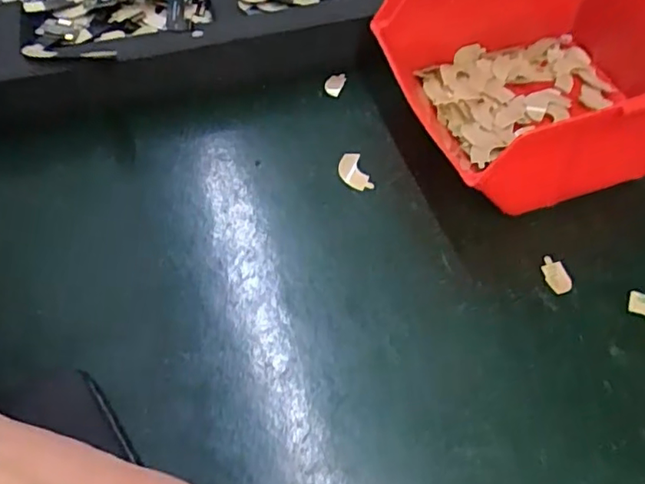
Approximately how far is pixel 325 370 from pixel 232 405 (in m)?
0.040

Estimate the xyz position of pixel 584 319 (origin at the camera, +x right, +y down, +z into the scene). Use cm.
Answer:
(11.2, 3.3, 25.2)

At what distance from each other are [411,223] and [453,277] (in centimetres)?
3.4

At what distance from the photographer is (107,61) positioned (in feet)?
0.991

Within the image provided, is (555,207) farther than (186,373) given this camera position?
Yes

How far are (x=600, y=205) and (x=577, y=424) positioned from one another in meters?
0.112

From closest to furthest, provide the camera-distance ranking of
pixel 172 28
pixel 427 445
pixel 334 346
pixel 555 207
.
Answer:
pixel 427 445 < pixel 334 346 < pixel 555 207 < pixel 172 28

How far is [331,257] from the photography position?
0.894 ft

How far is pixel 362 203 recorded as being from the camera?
29.1 cm

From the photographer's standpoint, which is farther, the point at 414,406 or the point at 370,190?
the point at 370,190

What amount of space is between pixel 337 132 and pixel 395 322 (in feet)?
0.366

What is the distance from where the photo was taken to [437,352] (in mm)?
247

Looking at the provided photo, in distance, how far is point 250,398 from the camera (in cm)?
23.3

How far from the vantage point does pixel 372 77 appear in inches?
12.79

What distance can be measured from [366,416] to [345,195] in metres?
0.111

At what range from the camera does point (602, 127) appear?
23.7 cm

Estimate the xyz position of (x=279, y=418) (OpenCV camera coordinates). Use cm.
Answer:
(-1.7, 6.8, 22.8)

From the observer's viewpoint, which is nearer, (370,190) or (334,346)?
(334,346)

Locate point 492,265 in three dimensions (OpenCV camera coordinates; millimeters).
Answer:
(77, 11, 266)

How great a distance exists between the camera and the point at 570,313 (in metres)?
0.254

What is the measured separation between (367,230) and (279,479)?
119 mm

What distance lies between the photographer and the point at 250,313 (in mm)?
253

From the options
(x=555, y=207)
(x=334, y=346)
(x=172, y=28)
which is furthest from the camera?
(x=172, y=28)
